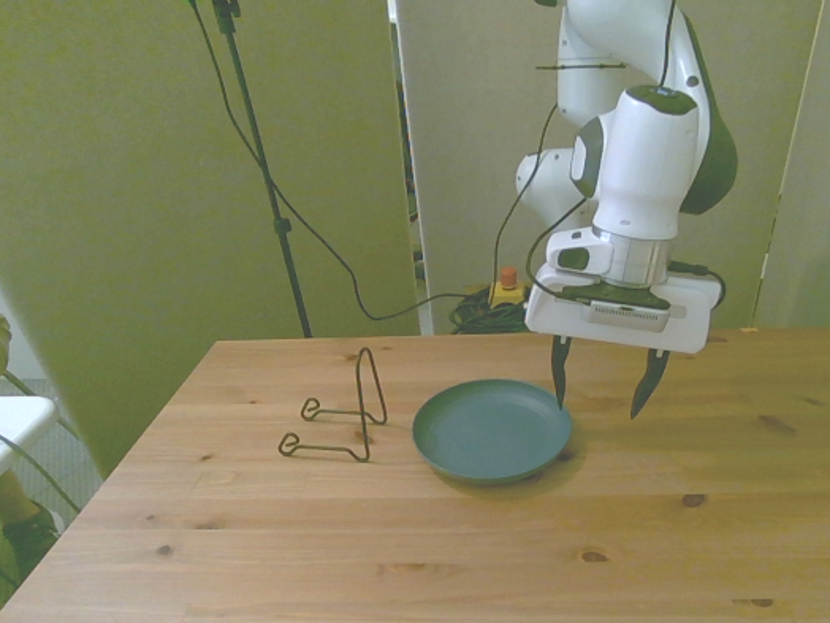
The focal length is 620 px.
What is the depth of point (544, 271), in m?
0.658
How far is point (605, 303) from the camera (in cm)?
66.7
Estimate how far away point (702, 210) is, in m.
0.693
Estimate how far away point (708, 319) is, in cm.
66.0
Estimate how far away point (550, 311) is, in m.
0.676
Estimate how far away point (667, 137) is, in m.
0.560
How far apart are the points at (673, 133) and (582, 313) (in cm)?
19.8
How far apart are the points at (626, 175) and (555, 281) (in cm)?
12.7
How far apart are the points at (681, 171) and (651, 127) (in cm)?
5.1
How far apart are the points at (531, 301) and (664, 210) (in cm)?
16.3
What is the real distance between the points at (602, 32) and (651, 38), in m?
0.058
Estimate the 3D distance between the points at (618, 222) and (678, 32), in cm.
28.2
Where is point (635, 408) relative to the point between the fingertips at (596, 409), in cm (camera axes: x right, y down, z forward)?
4.3, -0.3, -2.0
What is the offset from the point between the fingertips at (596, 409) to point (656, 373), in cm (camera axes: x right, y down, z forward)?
6.1, -4.3, -4.4
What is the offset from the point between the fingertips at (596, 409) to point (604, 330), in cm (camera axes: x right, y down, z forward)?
-0.3, -9.0, -6.9
